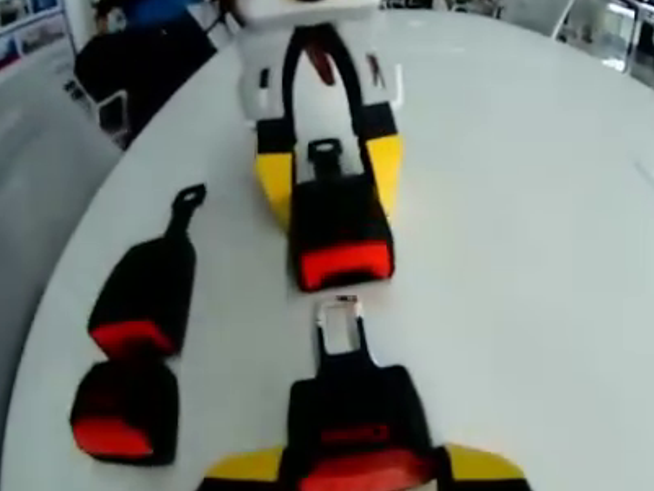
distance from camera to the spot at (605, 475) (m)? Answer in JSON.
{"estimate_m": 0.085}

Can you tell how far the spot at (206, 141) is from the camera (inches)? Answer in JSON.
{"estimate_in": 13.8}

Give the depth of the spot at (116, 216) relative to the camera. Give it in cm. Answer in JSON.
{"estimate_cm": 27.5}

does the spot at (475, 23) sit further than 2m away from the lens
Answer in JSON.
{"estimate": false}

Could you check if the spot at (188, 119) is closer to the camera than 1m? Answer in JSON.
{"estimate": true}

